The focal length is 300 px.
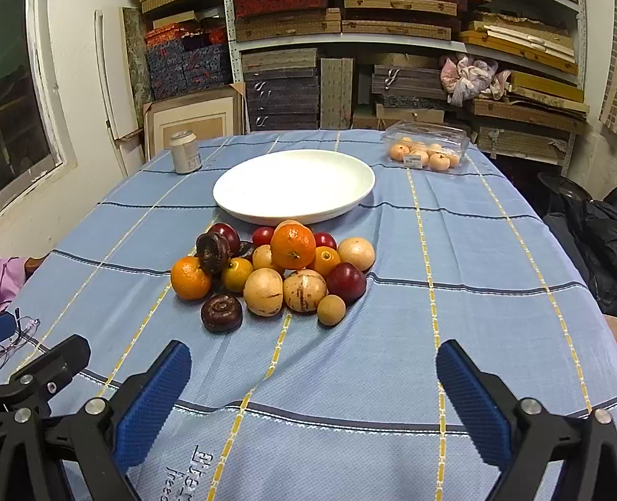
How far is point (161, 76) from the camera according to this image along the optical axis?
1.439 m

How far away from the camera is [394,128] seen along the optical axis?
568mm

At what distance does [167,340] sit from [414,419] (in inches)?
9.70

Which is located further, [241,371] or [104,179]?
[104,179]

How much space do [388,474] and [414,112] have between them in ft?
4.921

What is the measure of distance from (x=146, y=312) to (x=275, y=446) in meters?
0.217

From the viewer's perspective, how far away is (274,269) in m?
0.314

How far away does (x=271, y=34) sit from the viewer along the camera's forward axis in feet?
3.888

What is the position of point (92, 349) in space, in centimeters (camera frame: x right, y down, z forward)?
(-24.8, 11.0, 26.2)

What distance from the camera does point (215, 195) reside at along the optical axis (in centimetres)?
44.6

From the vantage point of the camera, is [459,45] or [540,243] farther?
[459,45]

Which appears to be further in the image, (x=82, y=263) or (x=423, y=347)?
(x=82, y=263)

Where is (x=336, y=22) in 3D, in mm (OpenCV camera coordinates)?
(129, -1080, 1108)

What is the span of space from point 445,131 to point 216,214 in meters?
0.472

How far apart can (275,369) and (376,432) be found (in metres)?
0.103

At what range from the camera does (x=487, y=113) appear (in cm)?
111.4

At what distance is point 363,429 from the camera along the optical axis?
196 millimetres

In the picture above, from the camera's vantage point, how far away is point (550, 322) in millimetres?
242

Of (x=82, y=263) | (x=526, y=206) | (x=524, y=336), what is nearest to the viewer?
(x=524, y=336)

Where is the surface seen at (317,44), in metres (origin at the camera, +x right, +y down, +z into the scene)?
(0.042, -1.055, 1.266)

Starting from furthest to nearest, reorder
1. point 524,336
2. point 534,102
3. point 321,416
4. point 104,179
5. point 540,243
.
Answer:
point 104,179 > point 534,102 > point 540,243 > point 524,336 > point 321,416

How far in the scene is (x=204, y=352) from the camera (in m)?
0.264

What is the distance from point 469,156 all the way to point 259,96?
120.5cm
